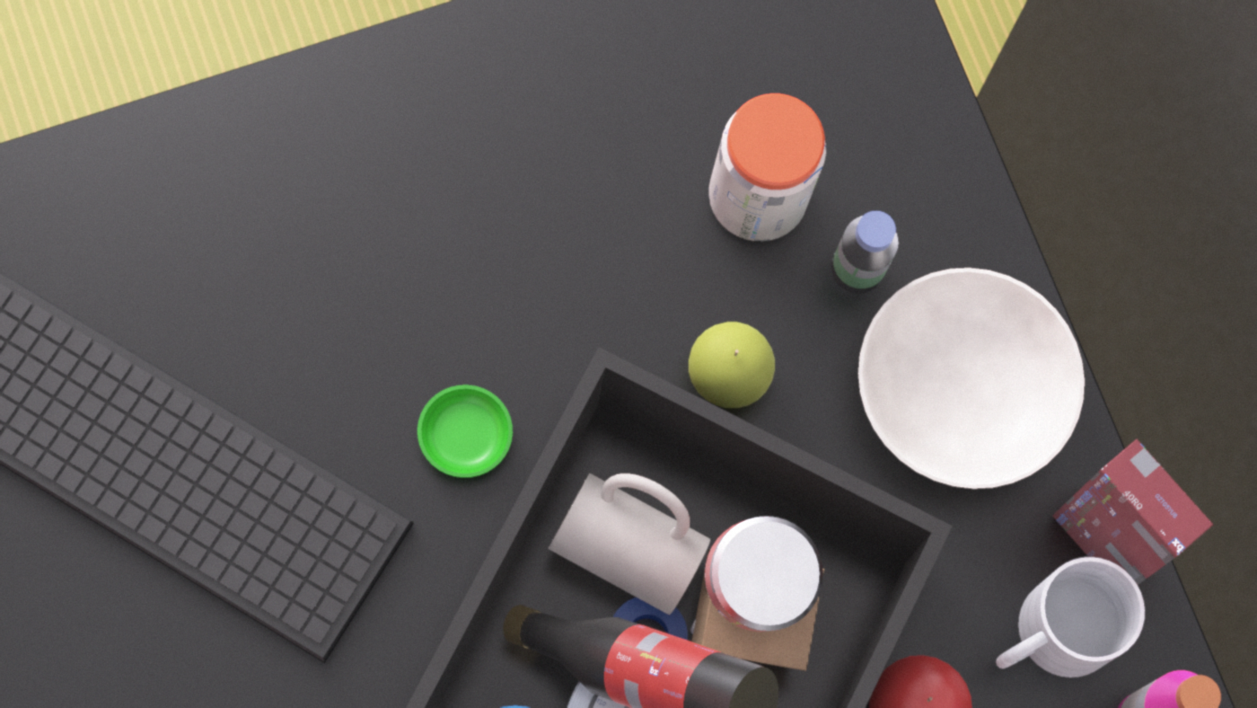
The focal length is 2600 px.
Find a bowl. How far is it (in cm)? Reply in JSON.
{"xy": [464, 430], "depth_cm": 207.7}
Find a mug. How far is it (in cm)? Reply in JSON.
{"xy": [1078, 618], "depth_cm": 206.6}
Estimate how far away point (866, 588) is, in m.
2.063
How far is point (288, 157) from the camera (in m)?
2.134
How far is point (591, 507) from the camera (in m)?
1.980
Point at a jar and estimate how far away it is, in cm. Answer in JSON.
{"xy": [767, 167], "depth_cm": 201.1}
